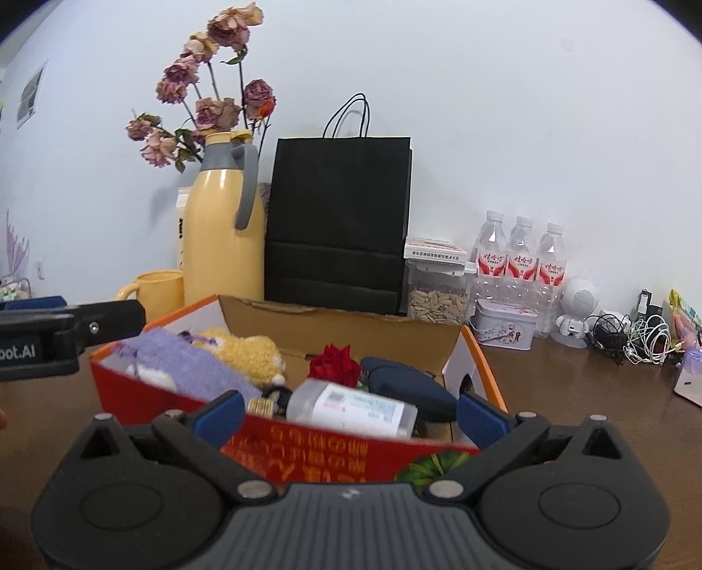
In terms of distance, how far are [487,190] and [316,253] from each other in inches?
13.99

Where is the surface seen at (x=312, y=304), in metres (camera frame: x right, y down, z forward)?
(-0.072, -0.022, 0.588)

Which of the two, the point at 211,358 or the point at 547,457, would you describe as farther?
the point at 211,358

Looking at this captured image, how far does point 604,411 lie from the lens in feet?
1.025

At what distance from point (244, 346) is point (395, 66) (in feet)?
2.029

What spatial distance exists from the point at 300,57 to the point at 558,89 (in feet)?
1.859

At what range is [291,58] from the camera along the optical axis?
0.558 meters

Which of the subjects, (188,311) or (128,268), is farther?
(128,268)

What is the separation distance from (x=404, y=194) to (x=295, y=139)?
0.754ft

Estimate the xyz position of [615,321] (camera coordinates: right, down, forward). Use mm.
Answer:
(522, 10, 492)

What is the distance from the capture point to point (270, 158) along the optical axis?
64.1cm

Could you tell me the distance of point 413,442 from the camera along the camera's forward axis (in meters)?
0.169

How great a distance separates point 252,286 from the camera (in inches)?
19.59

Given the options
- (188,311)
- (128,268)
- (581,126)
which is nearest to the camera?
(188,311)

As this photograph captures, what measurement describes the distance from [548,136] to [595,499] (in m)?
0.699

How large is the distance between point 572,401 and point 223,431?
41.3 cm

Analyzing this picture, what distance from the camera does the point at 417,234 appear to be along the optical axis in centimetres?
62.6

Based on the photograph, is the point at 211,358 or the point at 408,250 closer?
the point at 211,358

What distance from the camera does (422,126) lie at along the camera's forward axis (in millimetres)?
557

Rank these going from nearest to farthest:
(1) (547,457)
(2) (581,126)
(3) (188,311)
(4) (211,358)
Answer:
1. (1) (547,457)
2. (4) (211,358)
3. (3) (188,311)
4. (2) (581,126)

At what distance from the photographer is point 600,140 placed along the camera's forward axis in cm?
46.1

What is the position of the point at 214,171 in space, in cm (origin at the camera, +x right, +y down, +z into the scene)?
(-21.0, -22.1, 43.2)

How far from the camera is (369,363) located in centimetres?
32.6
